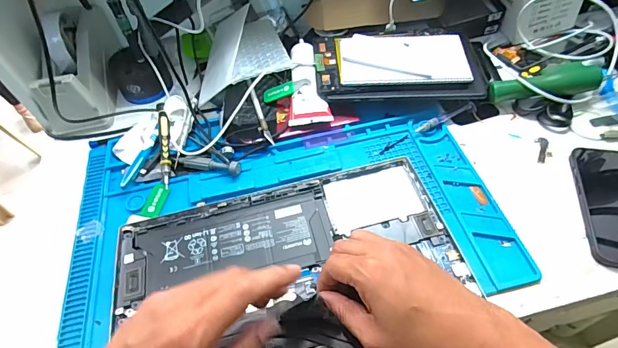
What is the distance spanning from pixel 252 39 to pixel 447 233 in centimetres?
38.3

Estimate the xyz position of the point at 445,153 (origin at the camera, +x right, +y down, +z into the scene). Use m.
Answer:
(0.175, -0.027, 0.478)

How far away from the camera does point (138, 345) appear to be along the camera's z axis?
0.238 meters

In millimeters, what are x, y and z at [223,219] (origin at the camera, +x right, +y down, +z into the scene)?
(-99, 53, 429)

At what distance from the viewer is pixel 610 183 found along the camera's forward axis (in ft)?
2.553

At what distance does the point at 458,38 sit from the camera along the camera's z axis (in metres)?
0.529

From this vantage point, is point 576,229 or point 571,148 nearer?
point 576,229

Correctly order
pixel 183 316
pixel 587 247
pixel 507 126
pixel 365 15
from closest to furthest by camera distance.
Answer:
pixel 183 316 → pixel 587 247 → pixel 507 126 → pixel 365 15

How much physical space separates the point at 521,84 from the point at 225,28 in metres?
0.433

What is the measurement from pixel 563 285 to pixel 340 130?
0.986 ft

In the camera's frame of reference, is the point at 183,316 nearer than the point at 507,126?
Yes

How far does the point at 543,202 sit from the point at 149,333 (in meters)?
0.423

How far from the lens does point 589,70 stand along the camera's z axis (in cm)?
49.9

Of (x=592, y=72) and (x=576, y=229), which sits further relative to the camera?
(x=592, y=72)

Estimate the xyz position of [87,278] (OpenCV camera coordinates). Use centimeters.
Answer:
(-24.1, 11.4, 40.7)

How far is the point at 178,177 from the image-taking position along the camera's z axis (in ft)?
1.558

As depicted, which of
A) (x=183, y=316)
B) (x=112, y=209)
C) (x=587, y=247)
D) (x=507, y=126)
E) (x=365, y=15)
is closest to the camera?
(x=183, y=316)

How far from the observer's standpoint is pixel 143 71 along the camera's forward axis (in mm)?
552

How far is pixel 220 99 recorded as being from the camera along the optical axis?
21.38 inches

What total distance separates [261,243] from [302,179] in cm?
9.7

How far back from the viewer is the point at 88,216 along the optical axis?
455mm

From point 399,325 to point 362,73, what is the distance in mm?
331

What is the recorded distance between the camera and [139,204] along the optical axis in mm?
459
